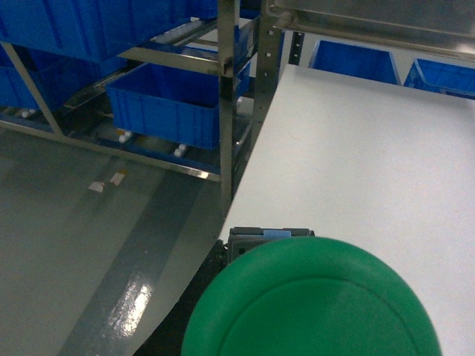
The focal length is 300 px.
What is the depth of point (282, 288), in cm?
7.2
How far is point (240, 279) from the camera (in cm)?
7.4
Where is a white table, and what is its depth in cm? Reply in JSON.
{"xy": [356, 162], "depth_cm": 41.9}
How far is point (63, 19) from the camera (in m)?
0.556
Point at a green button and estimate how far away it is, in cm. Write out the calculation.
Position in the image: (316, 300)
Edge pixels: (201, 296), (416, 296)
Size in pixels = 416 - 201 = 215 px
Real size ~ 5.3 cm
Distance = focal length * real size / size in pixels = 300 * 5.3 / 215 = 7.4 cm
